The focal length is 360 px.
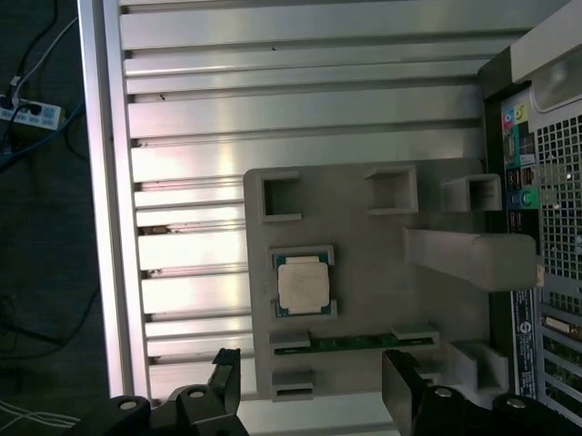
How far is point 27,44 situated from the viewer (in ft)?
3.645

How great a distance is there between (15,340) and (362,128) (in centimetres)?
133.4

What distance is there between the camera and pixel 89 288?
1.133 meters

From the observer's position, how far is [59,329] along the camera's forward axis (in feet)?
3.738

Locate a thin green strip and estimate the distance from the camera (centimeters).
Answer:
(350, 343), 31.5 centimeters

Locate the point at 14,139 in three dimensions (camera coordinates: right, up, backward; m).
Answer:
(-0.856, 0.257, -1.099)

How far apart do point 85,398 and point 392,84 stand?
131.5cm

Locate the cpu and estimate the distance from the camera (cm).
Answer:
(304, 284), 30.8 cm

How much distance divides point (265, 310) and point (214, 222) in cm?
9.1

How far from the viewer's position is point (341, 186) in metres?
0.321

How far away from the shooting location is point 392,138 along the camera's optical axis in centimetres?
32.7

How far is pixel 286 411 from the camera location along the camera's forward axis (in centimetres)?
33.2

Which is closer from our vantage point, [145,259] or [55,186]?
[145,259]

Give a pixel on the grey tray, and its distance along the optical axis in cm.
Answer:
[364, 263], 32.3 cm

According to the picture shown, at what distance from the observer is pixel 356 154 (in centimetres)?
32.6

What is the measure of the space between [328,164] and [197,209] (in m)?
0.124

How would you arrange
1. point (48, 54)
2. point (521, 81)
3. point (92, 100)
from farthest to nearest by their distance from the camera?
1. point (48, 54)
2. point (92, 100)
3. point (521, 81)

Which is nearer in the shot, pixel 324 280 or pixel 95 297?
pixel 324 280

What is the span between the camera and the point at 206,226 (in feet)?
1.070

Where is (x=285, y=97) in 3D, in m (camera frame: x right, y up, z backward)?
(-0.005, 0.113, -0.324)
